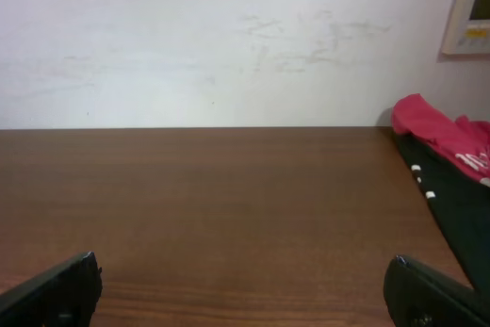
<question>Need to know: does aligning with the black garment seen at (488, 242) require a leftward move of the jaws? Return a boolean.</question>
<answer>false</answer>
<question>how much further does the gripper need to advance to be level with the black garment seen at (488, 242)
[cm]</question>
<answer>18.8 cm</answer>
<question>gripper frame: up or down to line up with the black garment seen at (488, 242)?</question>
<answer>down</answer>
